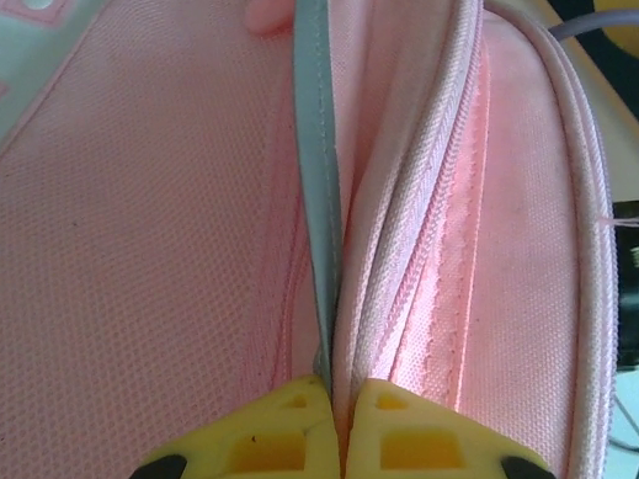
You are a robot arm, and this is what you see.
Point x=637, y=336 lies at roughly 16.5 cm from the camera.
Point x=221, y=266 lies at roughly 15.0 cm from the camera.
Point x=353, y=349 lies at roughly 8.8 cm from the camera.
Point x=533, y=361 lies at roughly 11.4 cm from the camera.
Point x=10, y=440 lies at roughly 13.3 cm from the camera.
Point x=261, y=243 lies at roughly 15.0 cm from the camera.
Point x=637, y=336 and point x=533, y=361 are 7.8 cm apart.
